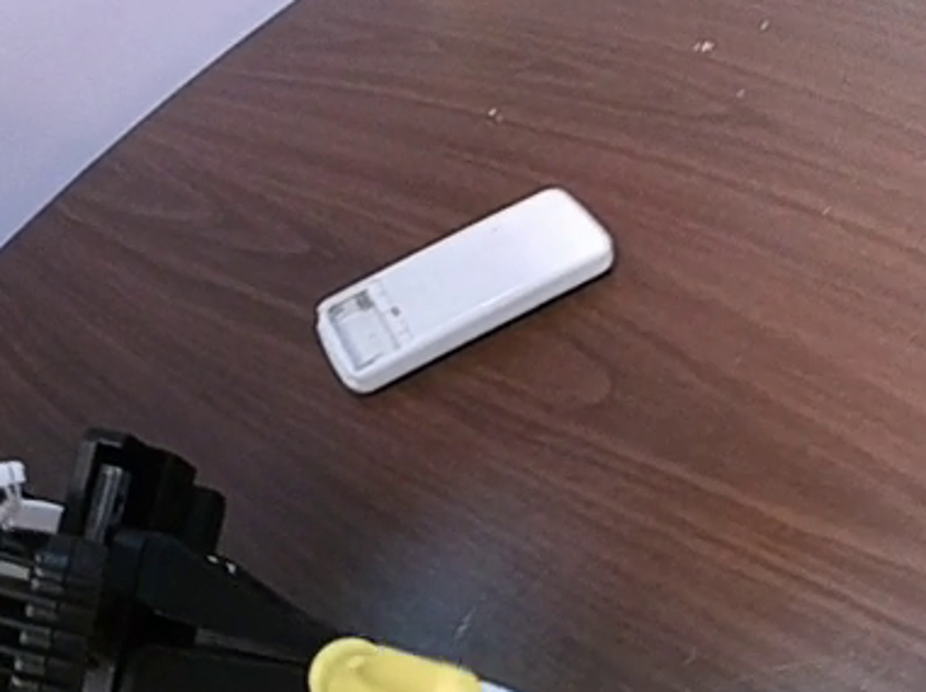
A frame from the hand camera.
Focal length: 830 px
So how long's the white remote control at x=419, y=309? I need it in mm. 133 mm
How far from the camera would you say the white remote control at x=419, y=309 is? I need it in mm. 356 mm
